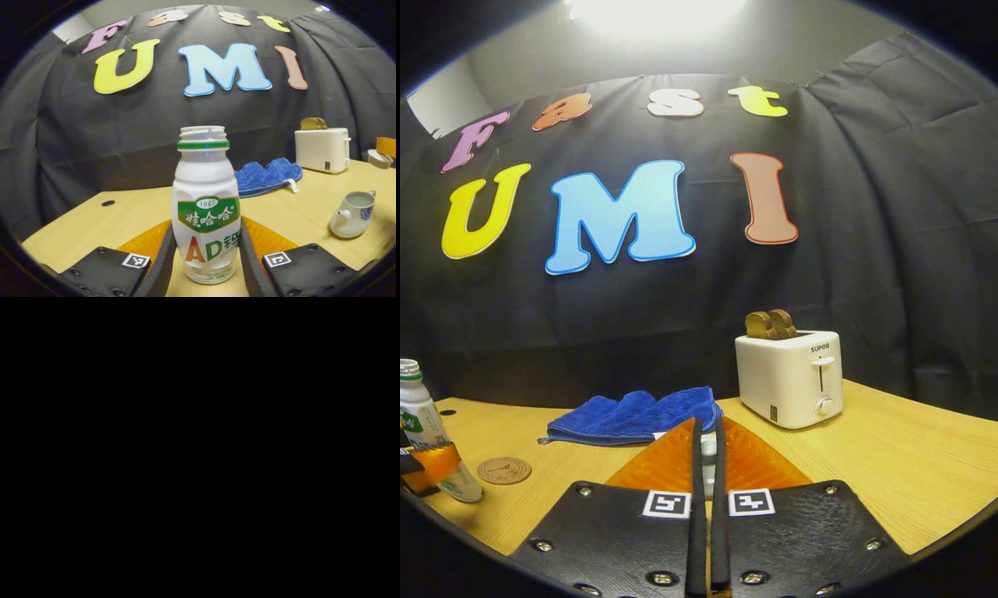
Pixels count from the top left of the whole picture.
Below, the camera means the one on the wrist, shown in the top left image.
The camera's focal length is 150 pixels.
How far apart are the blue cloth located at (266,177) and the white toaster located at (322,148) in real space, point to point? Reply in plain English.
234mm
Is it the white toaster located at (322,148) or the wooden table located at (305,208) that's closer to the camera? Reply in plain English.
The wooden table is the nearer one.
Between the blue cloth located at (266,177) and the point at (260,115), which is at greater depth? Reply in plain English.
The point at (260,115) is further away.
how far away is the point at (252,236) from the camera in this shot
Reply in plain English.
I'd say 90mm.
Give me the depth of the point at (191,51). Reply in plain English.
That's 487mm.
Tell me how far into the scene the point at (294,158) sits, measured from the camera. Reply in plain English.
That's 544mm.
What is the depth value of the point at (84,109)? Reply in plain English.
Its depth is about 507mm.
